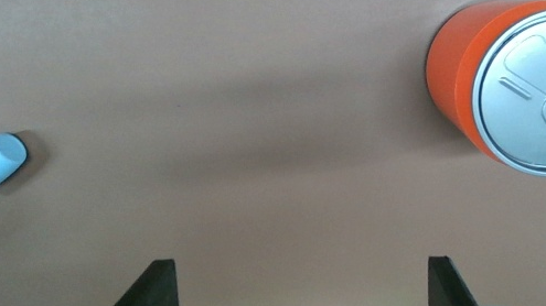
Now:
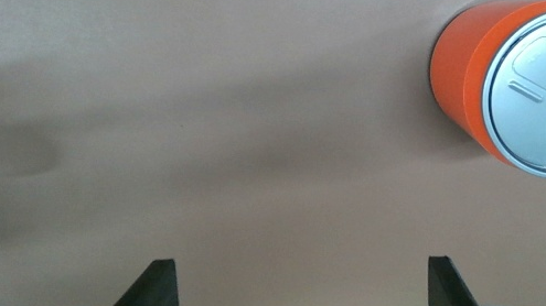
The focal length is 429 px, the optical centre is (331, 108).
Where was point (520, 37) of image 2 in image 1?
[512, 35]
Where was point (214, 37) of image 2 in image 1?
[216, 20]
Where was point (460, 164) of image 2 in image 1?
[451, 160]
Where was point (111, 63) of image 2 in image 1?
[113, 39]
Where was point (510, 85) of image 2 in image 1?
[500, 81]
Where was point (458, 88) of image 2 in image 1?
[451, 82]
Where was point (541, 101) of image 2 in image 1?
[530, 99]
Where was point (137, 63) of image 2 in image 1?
[138, 40]
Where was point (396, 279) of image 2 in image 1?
[381, 270]
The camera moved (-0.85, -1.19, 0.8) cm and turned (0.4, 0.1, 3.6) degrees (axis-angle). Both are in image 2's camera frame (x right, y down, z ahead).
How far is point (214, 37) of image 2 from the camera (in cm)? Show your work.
Same point in image 1: (216, 20)
Lens distortion: small
Without the rotation = (216, 20) rotated by (-0.4, -0.1, -3.6) degrees = (210, 30)
Shift in y = 30 − 37 = -7 px, too small to triangulate
Depth ≈ 59.6 cm
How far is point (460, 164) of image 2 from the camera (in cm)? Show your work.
Same point in image 1: (451, 160)
Lens distortion: small
Without the rotation = (451, 160) rotated by (-0.4, -0.1, -3.6) degrees = (453, 155)
Shift in y = 155 − 164 = -9 px, too small to triangulate
Depth ≈ 63.0 cm
